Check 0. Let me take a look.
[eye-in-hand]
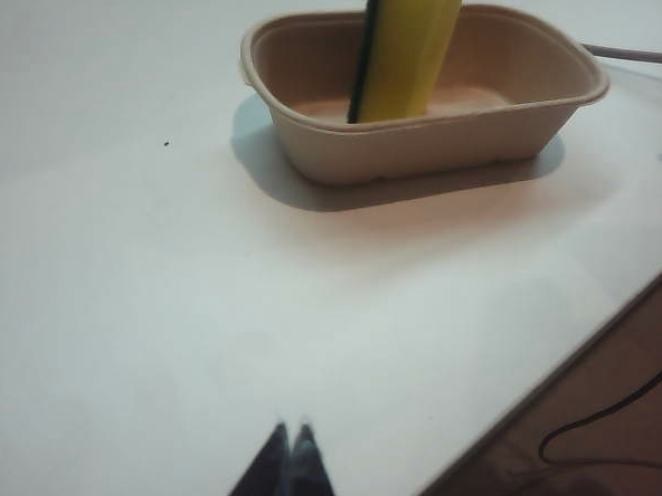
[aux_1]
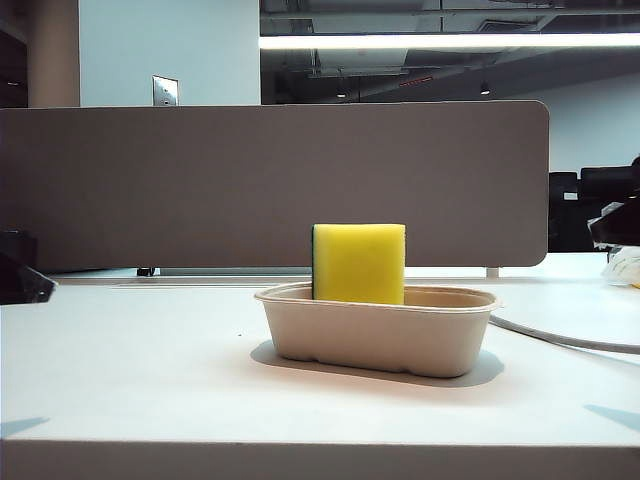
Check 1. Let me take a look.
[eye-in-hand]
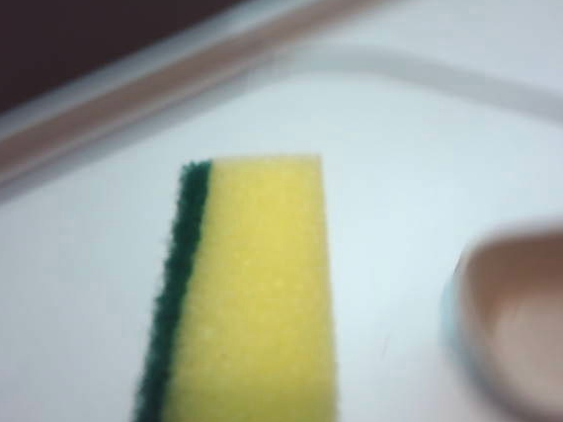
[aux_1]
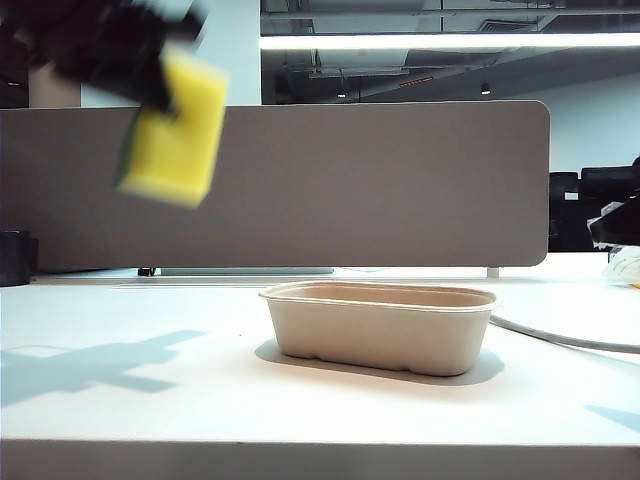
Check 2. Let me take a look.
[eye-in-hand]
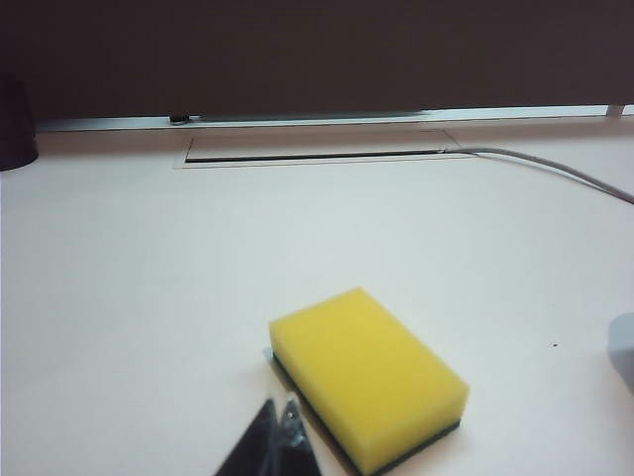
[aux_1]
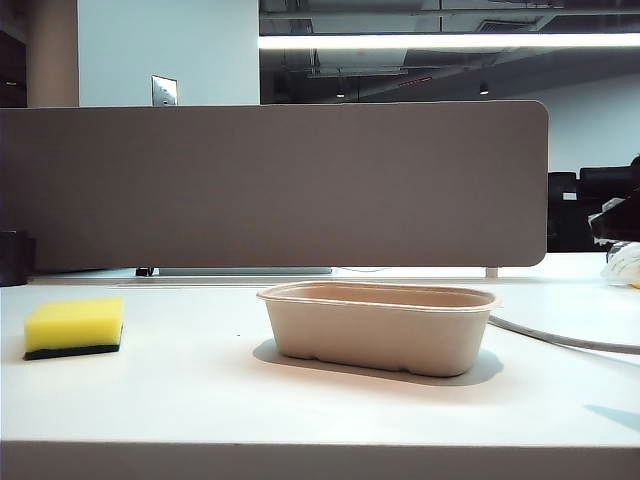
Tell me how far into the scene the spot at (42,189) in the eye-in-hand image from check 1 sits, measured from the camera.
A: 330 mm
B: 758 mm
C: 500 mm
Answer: C: 500 mm
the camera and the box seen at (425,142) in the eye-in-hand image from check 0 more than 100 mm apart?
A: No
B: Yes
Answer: B: Yes
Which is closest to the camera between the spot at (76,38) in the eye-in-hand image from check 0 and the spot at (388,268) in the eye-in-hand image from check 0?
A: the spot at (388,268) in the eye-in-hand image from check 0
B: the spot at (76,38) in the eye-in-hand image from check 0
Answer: A: the spot at (388,268) in the eye-in-hand image from check 0
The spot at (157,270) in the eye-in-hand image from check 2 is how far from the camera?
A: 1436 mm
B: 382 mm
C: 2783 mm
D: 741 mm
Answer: B: 382 mm
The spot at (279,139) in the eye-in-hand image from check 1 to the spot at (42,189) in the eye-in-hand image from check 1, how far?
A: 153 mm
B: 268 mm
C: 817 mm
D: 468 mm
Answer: B: 268 mm
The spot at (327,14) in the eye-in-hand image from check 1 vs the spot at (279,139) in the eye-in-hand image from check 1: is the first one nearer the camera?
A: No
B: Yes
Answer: A: No
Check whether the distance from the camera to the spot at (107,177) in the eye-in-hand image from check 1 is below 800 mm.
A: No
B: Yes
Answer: B: Yes
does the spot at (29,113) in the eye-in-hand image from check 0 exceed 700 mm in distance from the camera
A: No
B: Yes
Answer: A: No
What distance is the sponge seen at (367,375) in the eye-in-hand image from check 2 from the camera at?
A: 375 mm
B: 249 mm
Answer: B: 249 mm
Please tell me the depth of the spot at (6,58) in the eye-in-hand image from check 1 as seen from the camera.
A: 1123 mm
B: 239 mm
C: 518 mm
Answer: C: 518 mm
